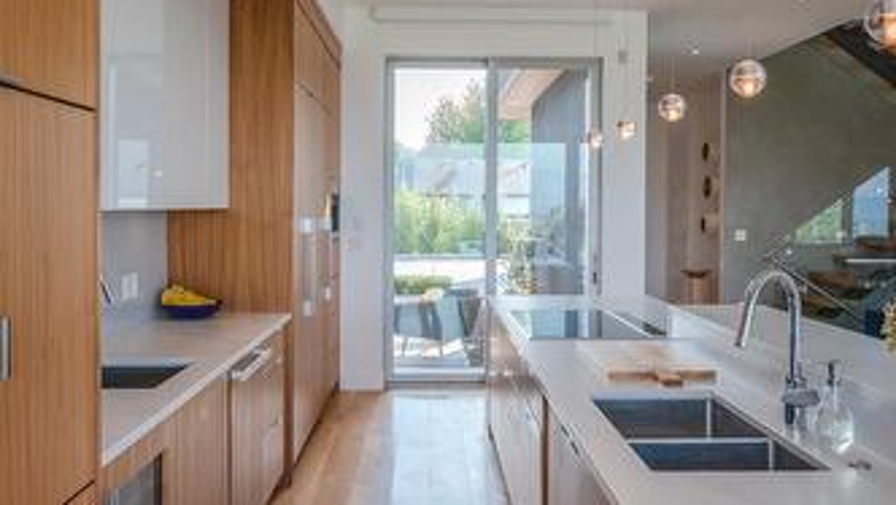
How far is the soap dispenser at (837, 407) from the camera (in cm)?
191.8
